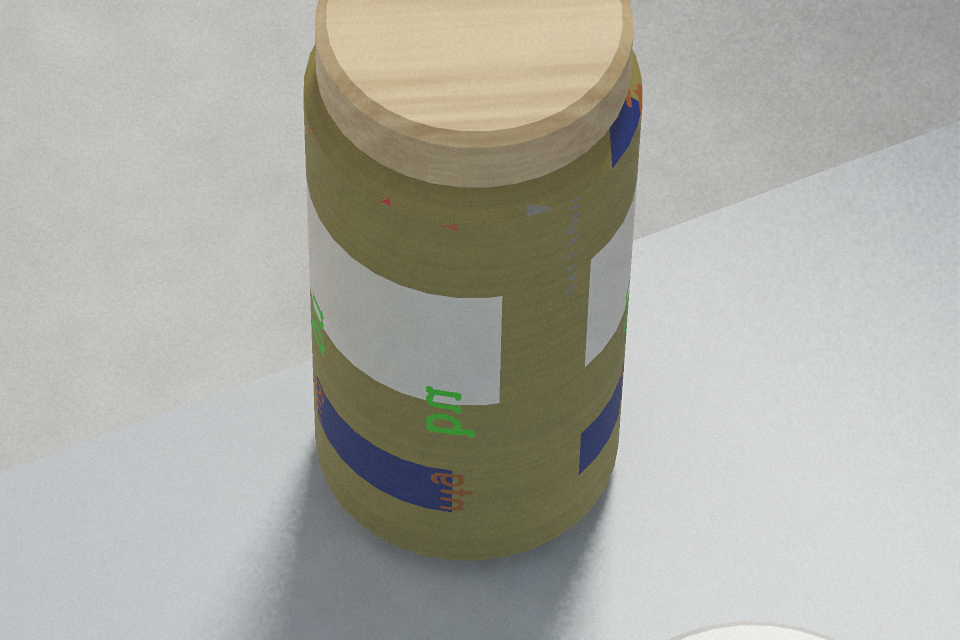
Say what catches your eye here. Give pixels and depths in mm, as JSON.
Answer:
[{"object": "jar", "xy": [470, 262], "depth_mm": 720}]

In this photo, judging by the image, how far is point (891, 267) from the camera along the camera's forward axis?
849 mm

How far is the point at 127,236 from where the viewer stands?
852 mm

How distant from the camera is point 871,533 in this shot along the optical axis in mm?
810

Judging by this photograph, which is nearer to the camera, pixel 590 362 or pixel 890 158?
pixel 590 362

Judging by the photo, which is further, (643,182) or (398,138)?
(643,182)

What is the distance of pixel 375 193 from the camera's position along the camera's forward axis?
71.4 centimetres

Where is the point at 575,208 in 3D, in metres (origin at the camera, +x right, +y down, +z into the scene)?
(0.017, -0.020, 0.717)

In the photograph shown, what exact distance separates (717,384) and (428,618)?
0.081 meters

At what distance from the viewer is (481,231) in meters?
0.713

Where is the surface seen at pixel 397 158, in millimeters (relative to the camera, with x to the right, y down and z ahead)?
(-14, -28, 706)

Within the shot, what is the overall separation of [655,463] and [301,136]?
0.365ft

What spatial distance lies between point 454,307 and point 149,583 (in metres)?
0.107

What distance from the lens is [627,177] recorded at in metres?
0.730

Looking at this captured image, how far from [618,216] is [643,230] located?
12.1 cm

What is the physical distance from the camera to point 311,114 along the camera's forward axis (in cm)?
72.4

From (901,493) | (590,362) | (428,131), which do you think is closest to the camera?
(428,131)

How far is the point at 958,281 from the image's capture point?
847mm
